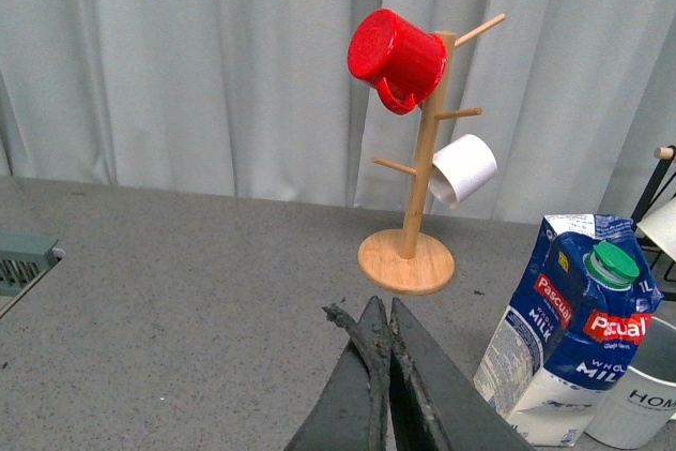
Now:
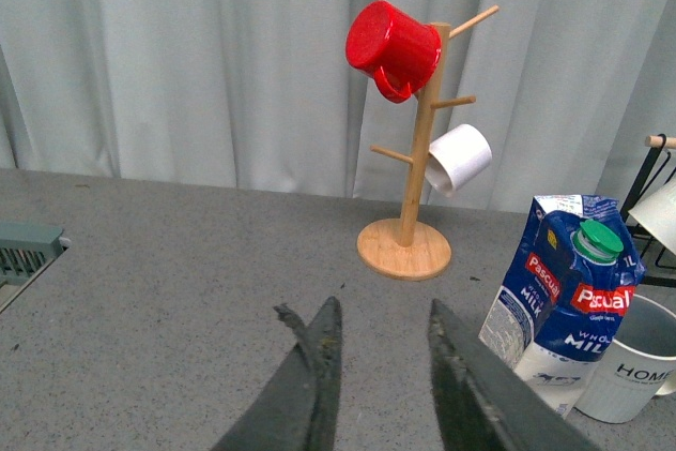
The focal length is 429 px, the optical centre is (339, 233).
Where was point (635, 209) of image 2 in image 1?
[644, 222]
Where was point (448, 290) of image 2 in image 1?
[452, 305]
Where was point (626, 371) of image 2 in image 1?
[639, 397]
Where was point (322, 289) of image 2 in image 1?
[322, 304]
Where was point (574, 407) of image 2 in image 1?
[584, 432]
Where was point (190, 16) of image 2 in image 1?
[189, 22]
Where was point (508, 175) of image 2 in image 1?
[513, 184]
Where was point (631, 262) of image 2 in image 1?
[647, 288]
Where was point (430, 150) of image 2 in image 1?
[434, 161]
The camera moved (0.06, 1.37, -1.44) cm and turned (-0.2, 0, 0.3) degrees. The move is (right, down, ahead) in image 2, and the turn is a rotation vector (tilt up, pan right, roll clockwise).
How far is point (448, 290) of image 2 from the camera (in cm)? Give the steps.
In image 1: (452, 305)
Lens distortion: small
With the camera's turn undone = (452, 305) rotated by (0.2, 0, -0.3) degrees = (452, 303)
Parallax in y = 303 - 290 = 13 px
Pixels from centre = 303 - 233 = 70 px
Depth = (focal length * move down - pixels from centre * move ahead) / parallax = (429 * 1.37 - 70 * (-1.44)) / 13 = (587.73 - (-100.8)) / 13 = 688.53 / 13 = 53.0 cm
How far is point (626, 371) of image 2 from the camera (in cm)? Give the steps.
In image 1: (639, 397)
Lens distortion: small
With the camera's turn undone = (639, 397) rotated by (0.2, 0, -0.3) degrees = (639, 394)
Parallax in y = 394 - 371 = 23 px
Pixels from centre = 394 - 233 = 161 px
Depth = (focal length * move down - pixels from centre * move ahead) / parallax = (429 * 1.37 - 161 * (-1.44)) / 23 = (587.73 - (-231.84)) / 23 = 819.57 / 23 = 35.6 cm
